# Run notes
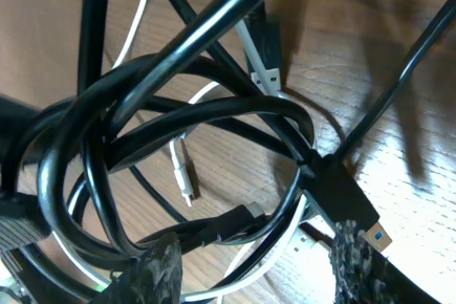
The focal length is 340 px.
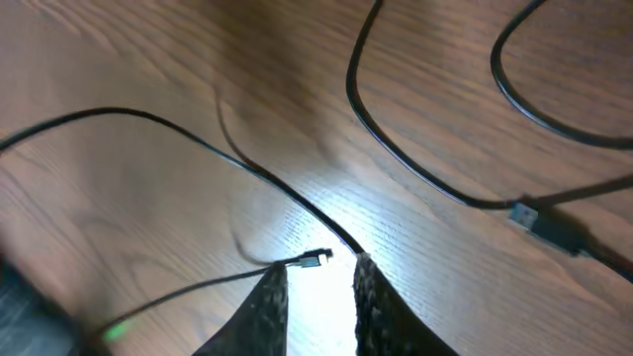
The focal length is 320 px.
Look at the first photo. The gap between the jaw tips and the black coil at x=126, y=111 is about 5.3 cm.
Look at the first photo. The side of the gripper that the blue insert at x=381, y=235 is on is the right.
